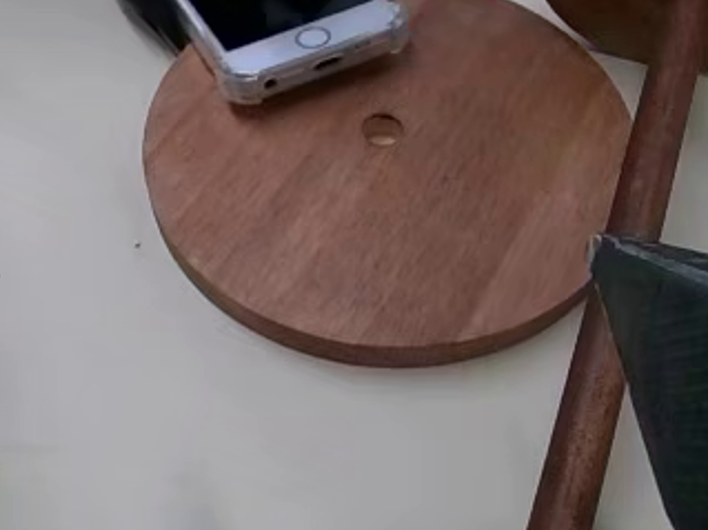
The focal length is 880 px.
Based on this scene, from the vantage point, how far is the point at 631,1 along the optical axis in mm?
266

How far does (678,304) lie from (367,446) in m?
0.132

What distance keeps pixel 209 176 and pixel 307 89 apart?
0.042 m

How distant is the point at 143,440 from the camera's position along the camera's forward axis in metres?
0.211

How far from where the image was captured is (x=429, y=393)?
0.732 feet

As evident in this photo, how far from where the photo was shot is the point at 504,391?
0.225 meters

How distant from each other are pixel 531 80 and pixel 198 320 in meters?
0.121

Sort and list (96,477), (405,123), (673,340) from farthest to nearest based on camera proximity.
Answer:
1. (405,123)
2. (96,477)
3. (673,340)

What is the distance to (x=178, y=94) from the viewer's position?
0.257 m

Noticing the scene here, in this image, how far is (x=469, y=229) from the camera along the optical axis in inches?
9.32

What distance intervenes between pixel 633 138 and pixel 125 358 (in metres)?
0.140

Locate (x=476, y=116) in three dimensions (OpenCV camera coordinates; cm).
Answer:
(3.4, -4.3, 25.8)

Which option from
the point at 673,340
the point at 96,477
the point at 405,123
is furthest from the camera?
the point at 405,123

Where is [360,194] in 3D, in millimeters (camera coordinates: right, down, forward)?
(1, -20, 241)

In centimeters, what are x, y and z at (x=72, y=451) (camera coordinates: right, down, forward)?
(-6.8, 4.5, 20.8)

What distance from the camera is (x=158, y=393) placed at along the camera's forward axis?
21.8cm

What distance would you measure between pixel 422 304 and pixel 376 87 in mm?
74

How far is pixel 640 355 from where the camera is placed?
100mm

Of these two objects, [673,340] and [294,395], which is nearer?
[673,340]

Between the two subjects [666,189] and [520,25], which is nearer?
[666,189]

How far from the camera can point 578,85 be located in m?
0.265

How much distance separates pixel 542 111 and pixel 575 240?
4.4 centimetres
